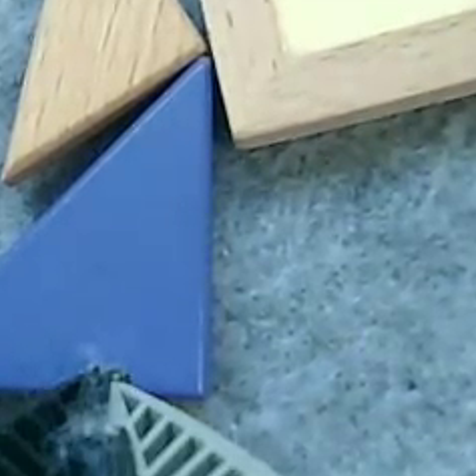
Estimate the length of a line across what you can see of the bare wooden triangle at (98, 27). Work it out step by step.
True size ≈ 2.4 cm
Edge pixels: (39, 14), (205, 53)
Size in the image = √((205 − 39)² + (53 − 14)²) = 171 px
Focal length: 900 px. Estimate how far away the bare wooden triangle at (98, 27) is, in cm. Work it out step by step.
Distance = focal length × true size / size in the image = 900 × 2.4 / 171 = 12.6 cm
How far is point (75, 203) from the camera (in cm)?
12.3
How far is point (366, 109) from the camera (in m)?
0.118
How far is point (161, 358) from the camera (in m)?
0.120
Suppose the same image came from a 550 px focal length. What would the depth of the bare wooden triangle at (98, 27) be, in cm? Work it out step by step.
Distance = focal length × true size / size in the image = 550 × 2.4 / 171 = 7.7 cm
